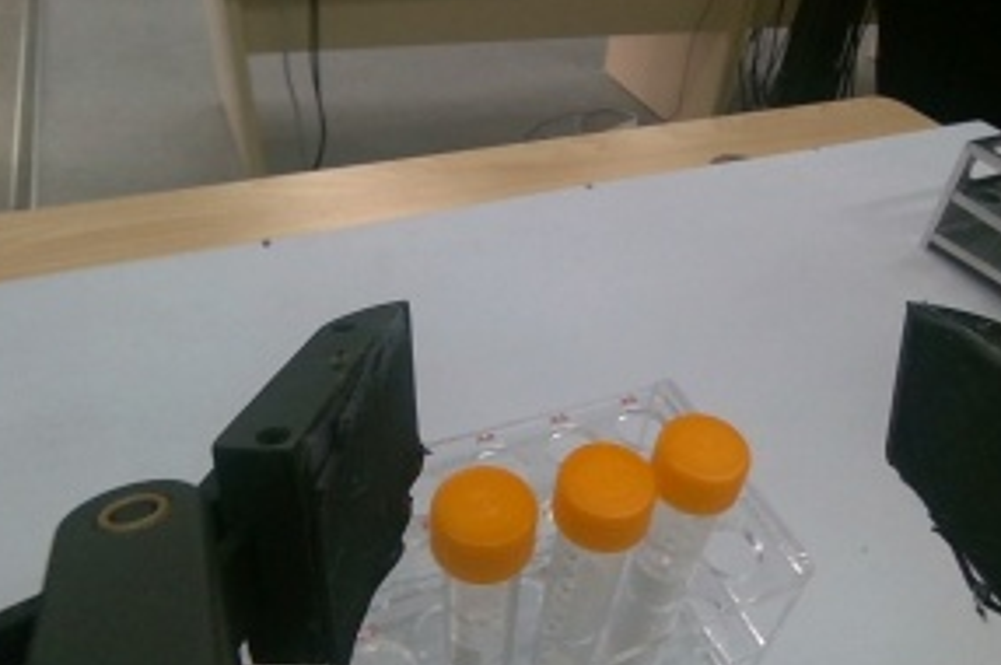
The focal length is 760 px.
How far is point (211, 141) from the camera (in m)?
1.831
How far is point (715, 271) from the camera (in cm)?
43.6
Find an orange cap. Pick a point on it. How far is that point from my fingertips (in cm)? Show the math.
Where the fingertips would meet: pixel (644, 356), depth ≈ 11.2 cm
Orange cap: pixel (481, 523), depth ≈ 14.3 cm
Ahead = object depth - fingertip depth = 14.3 - 11.2 = 3.1 cm
Right of the fingertips ≈ -2.8 cm
Down from the fingertips ≈ 3.2 cm
Straight-line distance = √(ahead² + right² + down²) = √(3.1² + (-2.8)² + 3.2²) = 5.3 cm
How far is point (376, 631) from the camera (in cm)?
17.8
